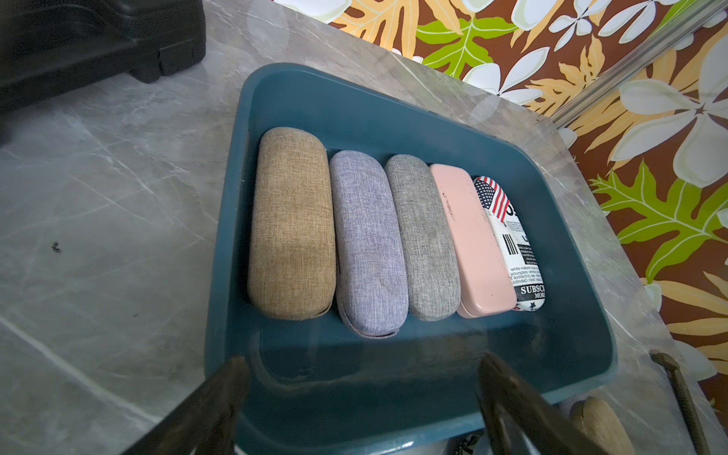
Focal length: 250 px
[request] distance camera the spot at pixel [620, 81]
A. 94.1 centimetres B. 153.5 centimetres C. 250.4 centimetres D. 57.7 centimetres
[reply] D
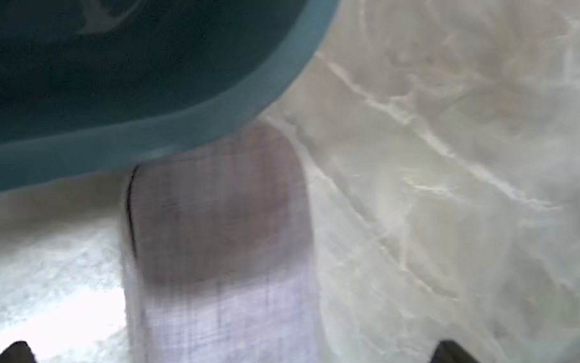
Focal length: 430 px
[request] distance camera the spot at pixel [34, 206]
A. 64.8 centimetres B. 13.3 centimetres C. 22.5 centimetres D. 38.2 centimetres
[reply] B
